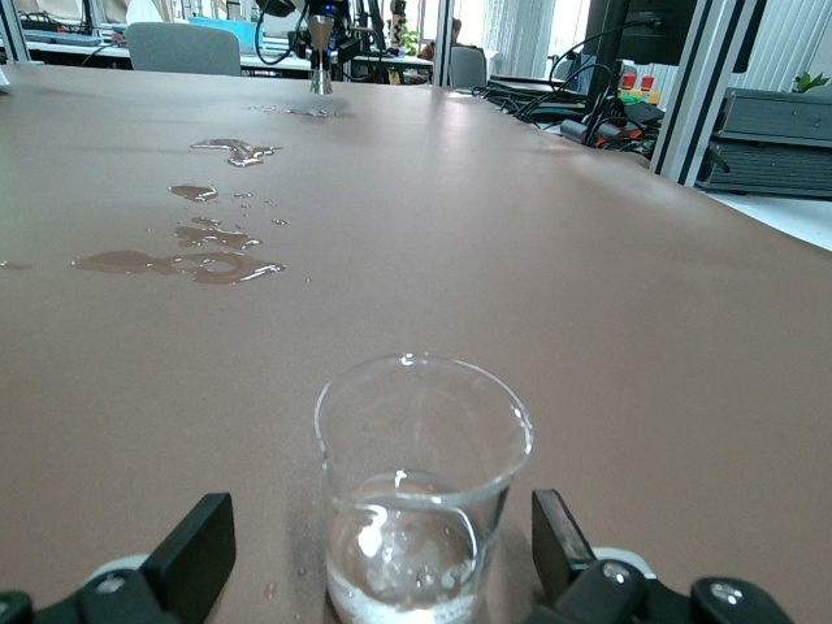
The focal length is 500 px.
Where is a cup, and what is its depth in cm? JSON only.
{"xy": [425, 436], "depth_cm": 20.3}
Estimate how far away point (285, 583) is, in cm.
14.7
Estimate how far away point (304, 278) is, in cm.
32.1
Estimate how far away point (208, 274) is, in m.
0.32
